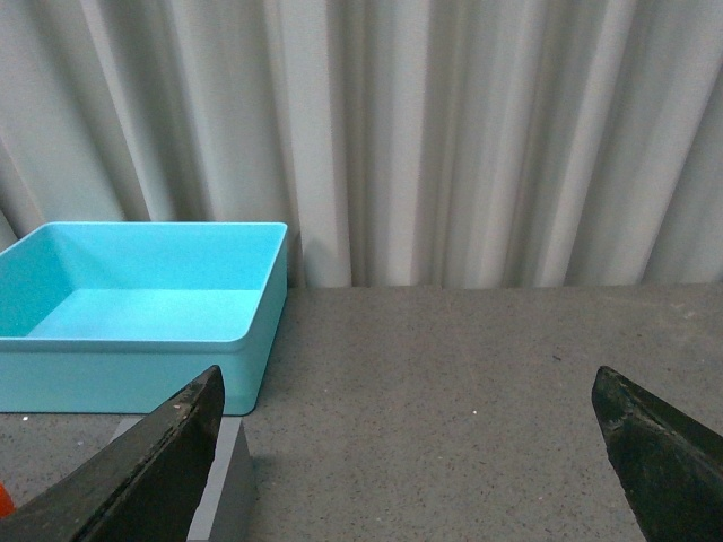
1. For this image, is the point at (310, 456) less than 500mm away from the camera? Yes or no?
Yes
2. If you measured straight from the point at (94, 77) to the point at (437, 69) with a ruler, what would you get in mm?
397
3. Identify the one closer to the camera: the point at (94, 77) or the point at (172, 444).
point at (172, 444)
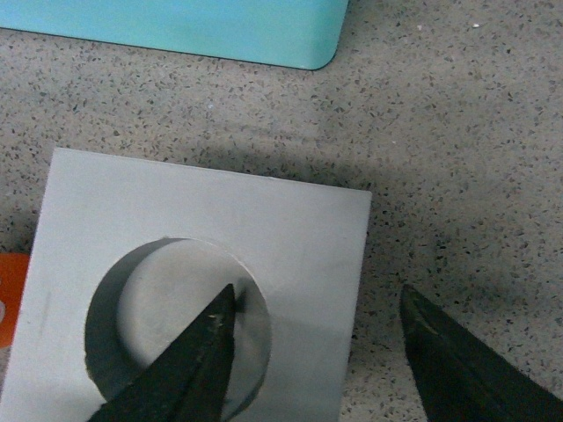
4. For this image, is the point at (269, 367) less than 38mm away from the camera? Yes or no?
No
5. If you measured straight from the point at (48, 316) to the point at (56, 275) with a ruler, what would you get in mm?
11
6. Identify the one closer to the camera: the point at (444, 234) or the point at (48, 316).
point at (48, 316)
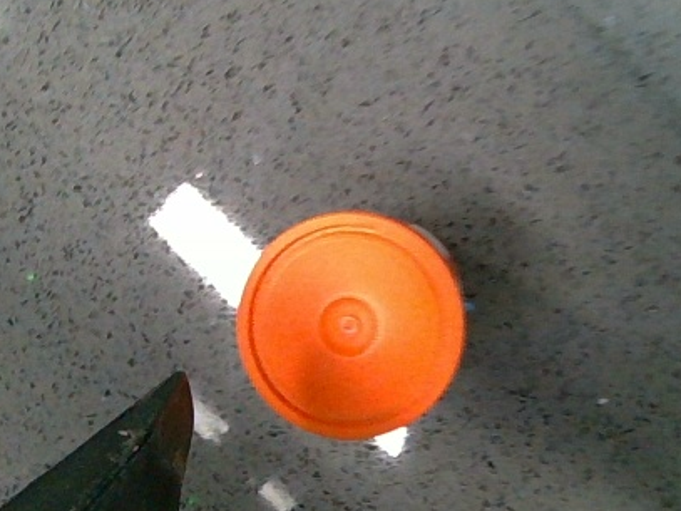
7. For this image, is the point at (193, 200) less than 170mm away from the camera? Yes or no?
No
8. If you measured straight from the point at (427, 106) to the point at (609, 439) with a ruler, what would you get in mm?
119
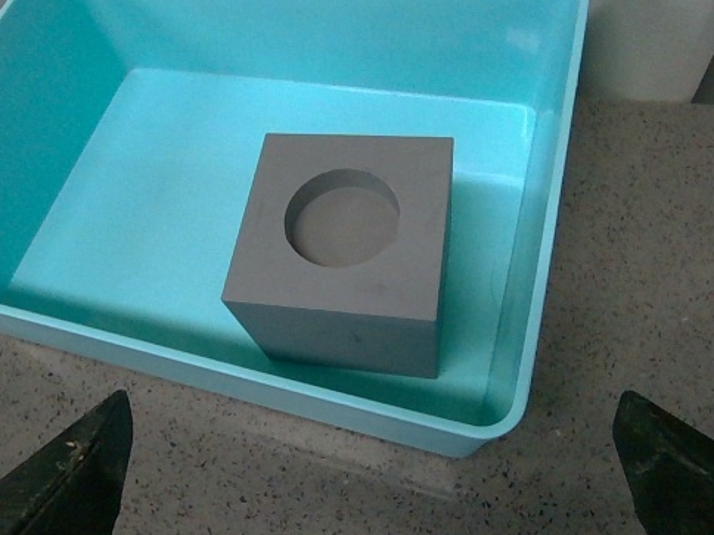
9. For this image, is the point at (697, 515) less than 62mm away from the camera? Yes or no?
No
10. If you measured straight from the point at (697, 515) to the point at (332, 264) with a ruler, what would you get in mm?
183
